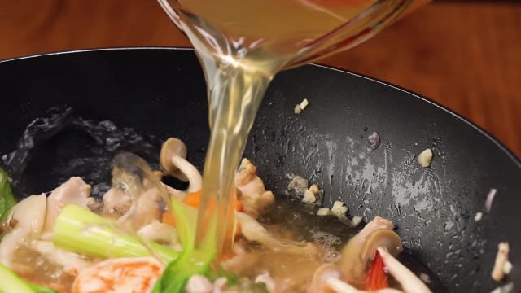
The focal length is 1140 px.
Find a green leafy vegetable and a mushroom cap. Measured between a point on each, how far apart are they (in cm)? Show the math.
Green leafy vegetable: pixel (100, 237), depth ~ 54.0 cm
Mushroom cap: pixel (168, 155), depth ~ 57.8 cm
Offset across the image ~ 4.8 cm
Depth offset = 57.8 - 54.0 = 3.8 cm
Distance = sqrt(offset across the image**2 + depth offset**2) = sqrt(4.8**2 + 3.8**2) = 6.1 cm
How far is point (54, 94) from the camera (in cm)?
58.3
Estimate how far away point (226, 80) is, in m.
0.500
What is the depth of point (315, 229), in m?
0.562
